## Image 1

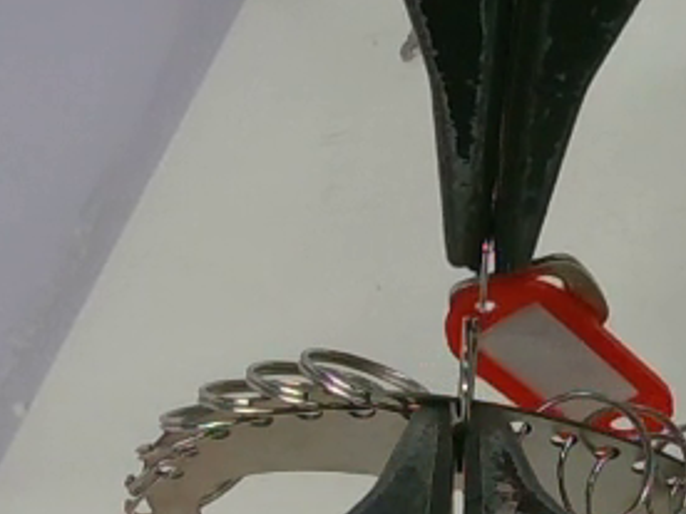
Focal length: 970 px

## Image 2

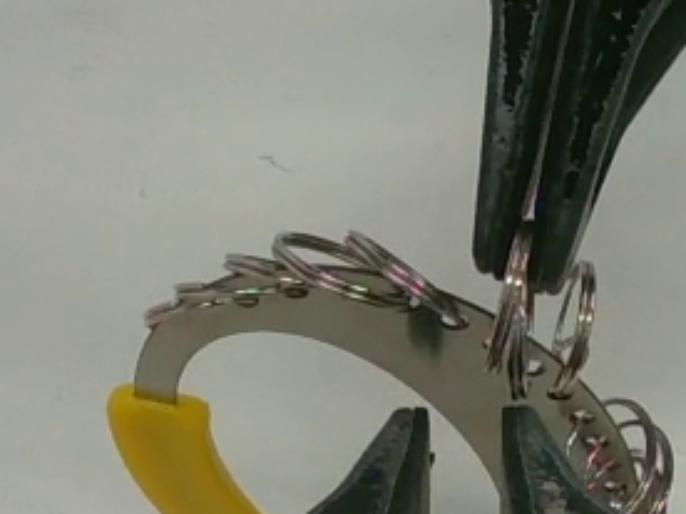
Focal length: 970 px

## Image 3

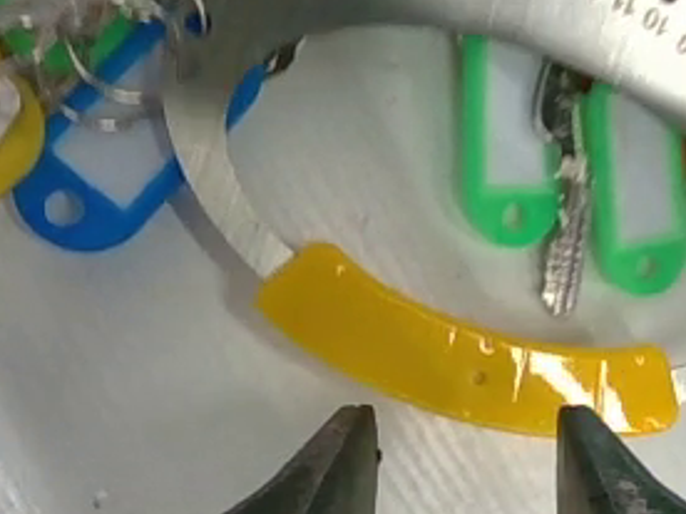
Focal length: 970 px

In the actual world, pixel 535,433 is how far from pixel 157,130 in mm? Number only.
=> 84
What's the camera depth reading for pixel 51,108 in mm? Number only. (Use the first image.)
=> 766
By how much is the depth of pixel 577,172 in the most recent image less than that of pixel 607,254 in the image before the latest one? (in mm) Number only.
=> 161
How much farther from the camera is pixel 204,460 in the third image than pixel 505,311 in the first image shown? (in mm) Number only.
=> 30
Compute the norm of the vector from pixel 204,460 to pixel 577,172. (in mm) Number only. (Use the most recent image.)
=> 88
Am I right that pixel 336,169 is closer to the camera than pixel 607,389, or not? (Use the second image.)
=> no
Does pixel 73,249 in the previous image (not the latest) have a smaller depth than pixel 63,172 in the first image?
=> yes
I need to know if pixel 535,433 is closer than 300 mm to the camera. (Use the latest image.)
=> yes
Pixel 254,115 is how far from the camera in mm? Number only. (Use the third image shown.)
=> 176
